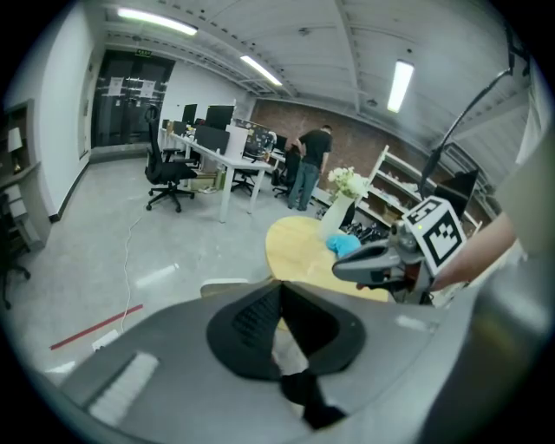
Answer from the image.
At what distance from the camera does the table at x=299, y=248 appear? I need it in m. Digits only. 0.51
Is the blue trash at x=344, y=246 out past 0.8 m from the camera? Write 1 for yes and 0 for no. 0
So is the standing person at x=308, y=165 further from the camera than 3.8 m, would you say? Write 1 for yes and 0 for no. 0
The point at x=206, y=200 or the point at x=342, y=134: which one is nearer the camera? point at x=206, y=200
